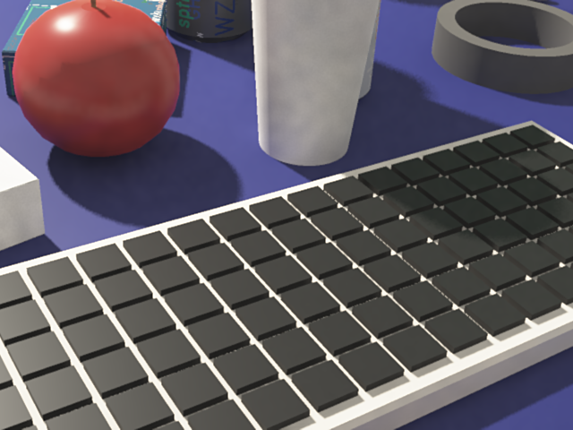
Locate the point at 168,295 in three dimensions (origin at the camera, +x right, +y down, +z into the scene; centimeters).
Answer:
(-4.3, 2.9, 32.3)

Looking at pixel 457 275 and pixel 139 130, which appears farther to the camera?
pixel 139 130

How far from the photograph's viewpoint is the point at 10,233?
36.5 centimetres

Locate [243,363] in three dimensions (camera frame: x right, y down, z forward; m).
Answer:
(-0.014, 0.049, 0.295)

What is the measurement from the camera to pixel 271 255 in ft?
1.138

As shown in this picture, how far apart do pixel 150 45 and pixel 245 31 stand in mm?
165

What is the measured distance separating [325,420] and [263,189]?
159mm

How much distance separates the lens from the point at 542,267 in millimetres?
350

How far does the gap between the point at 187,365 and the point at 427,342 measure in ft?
0.274

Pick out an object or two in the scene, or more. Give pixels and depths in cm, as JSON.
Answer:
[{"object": "keyboard", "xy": [314, 298], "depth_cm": 32.6}]

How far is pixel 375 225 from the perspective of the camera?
37.1 cm

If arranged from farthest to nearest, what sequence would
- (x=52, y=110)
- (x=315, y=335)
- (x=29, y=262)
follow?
(x=52, y=110), (x=29, y=262), (x=315, y=335)

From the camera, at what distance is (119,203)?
0.401 meters

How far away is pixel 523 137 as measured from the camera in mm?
441

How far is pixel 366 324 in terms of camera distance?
1.041ft

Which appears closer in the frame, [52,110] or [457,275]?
[457,275]

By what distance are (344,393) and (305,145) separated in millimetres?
171

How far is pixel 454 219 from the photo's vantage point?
0.375 meters
